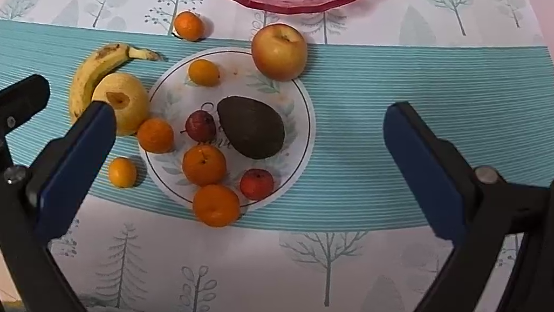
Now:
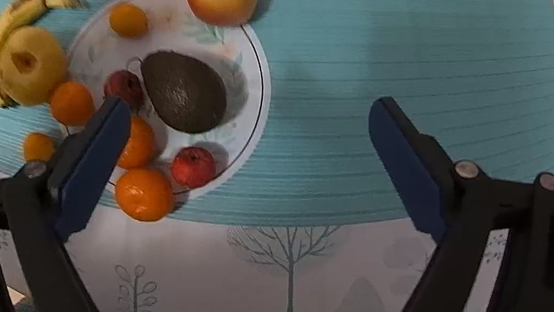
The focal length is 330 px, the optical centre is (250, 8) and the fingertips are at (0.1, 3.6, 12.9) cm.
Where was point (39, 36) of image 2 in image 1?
[131, 80]
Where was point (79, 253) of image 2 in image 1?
[148, 257]
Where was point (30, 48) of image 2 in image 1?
[124, 90]
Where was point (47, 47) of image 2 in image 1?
[137, 90]
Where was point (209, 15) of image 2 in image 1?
[271, 71]
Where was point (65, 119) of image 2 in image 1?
[150, 147]
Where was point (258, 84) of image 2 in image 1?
[306, 123]
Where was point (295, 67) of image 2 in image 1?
[334, 111]
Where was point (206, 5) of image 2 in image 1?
[269, 63]
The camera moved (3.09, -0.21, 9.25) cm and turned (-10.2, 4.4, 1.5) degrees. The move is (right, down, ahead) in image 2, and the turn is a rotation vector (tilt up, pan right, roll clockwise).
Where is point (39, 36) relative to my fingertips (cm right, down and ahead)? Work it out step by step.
Match in image 1: (131, 80)
Lens distortion: too large to triangulate
Depth ≈ 25.1 cm
Right of the camera ≈ -18.8 cm
Down from the camera ≈ 2.5 cm
From the fingertips = (right, down, depth) - fingertips = (-18.8, 2.5, 25.1) - (0.1, 3.6, 12.9) = (-18.9, -1.1, 12.2) cm
Would the fingertips close on that exact spot? no
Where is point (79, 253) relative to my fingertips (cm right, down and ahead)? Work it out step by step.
Match in image 1: (148, 257)
Lens distortion: too large to triangulate
Depth ≈ 20.4 cm
Right of the camera ≈ -15.3 cm
Down from the camera ≈ 21.9 cm
From the fingertips = (right, down, depth) - fingertips = (-15.3, 21.9, 20.4) - (0.1, 3.6, 12.9) = (-15.4, 18.3, 7.5) cm
Would the fingertips close on that exact spot? no
